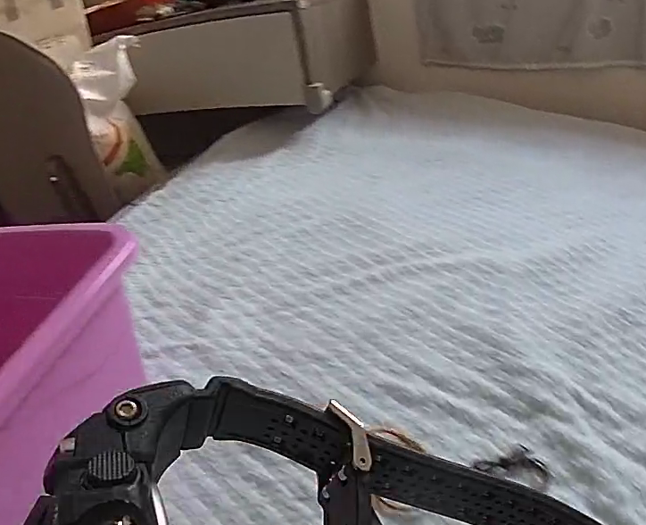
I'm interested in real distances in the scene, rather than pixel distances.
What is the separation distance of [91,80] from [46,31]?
247 millimetres

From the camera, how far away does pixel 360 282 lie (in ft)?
2.04

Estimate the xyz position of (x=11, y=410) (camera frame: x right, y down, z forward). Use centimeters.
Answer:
(-16.1, 7.3, 24.5)

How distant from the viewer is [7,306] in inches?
17.87

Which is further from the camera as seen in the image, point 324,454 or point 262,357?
point 262,357

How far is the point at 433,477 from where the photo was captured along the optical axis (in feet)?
0.39

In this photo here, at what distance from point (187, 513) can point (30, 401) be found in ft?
0.55

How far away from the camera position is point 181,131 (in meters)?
1.17

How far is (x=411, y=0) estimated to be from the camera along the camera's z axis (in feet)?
3.99

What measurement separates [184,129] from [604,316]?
3.054ft

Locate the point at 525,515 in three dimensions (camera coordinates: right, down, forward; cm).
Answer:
(5.4, 5.9, 12.1)

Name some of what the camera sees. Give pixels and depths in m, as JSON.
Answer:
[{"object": "bed", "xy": [600, 310], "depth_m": 0.552}]

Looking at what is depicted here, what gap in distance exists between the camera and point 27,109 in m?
0.81

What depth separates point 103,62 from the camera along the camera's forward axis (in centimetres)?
88.4

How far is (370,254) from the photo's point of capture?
0.67m

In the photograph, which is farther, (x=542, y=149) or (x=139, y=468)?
(x=542, y=149)

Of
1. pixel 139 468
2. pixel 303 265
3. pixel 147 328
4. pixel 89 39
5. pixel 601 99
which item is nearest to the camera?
pixel 139 468

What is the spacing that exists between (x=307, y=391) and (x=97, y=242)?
0.22 m
